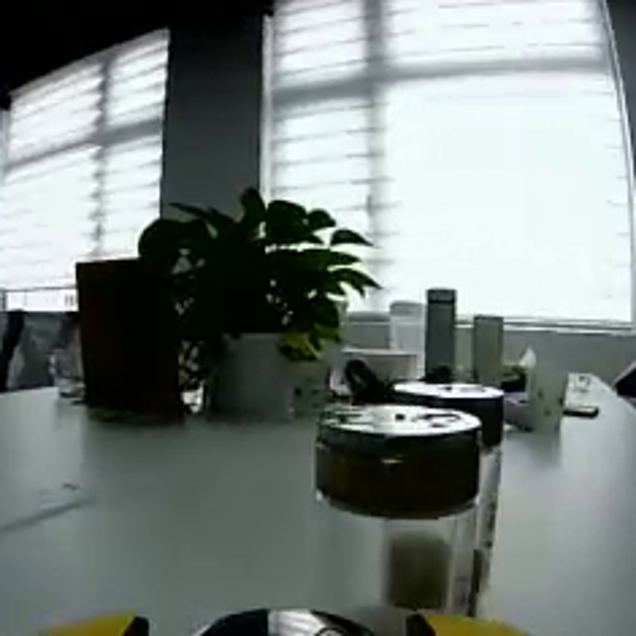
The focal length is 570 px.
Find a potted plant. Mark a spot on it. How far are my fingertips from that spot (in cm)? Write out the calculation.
Where the fingertips would meet: at (271, 588), depth ≈ 12.4 cm
Potted plant: at (261, 280), depth ≈ 89.7 cm
Ahead = object depth - fingertip depth = 89.7 - 12.4 = 77.3 cm
Right of the fingertips ≈ -3.1 cm
Down from the fingertips ≈ -19.2 cm
Straight-line distance = √(ahead² + right² + down²) = √(77.3² + (-3.1)² + (-19.2)²) = 79.7 cm
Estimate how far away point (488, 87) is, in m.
2.21
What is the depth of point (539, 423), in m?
0.79
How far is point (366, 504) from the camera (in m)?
0.16
